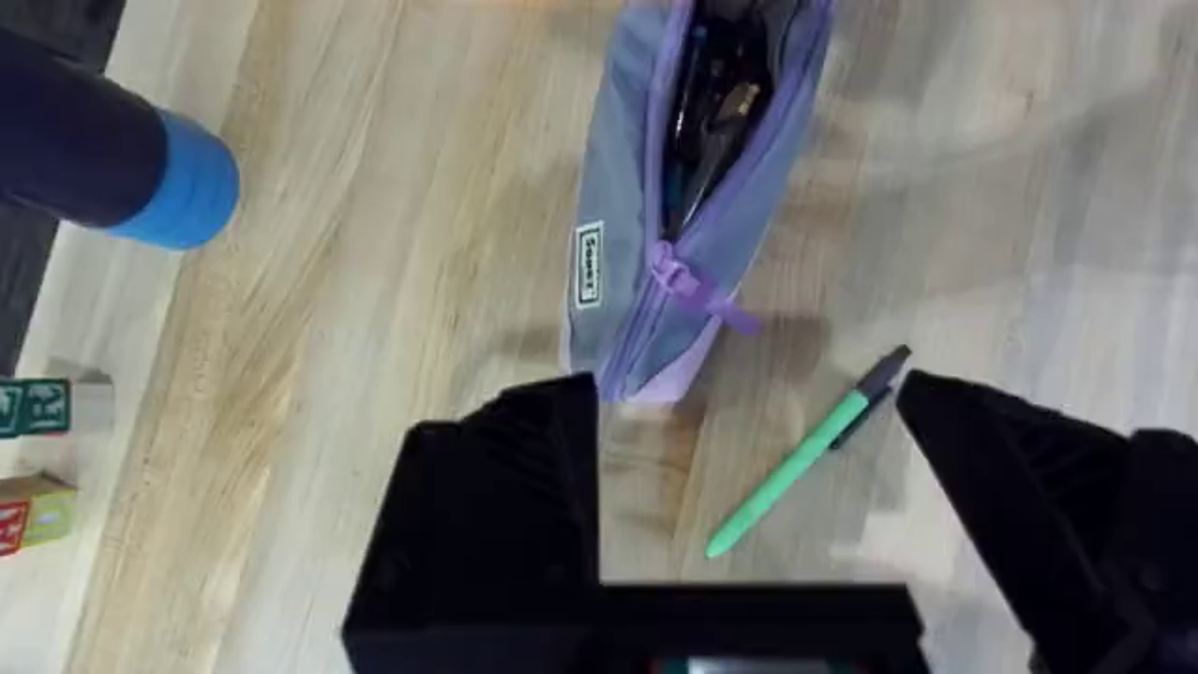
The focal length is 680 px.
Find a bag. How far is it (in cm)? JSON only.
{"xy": [656, 281], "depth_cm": 27.5}
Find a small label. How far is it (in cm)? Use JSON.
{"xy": [588, 283], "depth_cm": 30.4}
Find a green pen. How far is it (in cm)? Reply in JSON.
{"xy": [826, 439], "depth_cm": 34.7}
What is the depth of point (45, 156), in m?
0.296
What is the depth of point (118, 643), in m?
0.394
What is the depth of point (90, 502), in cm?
40.3
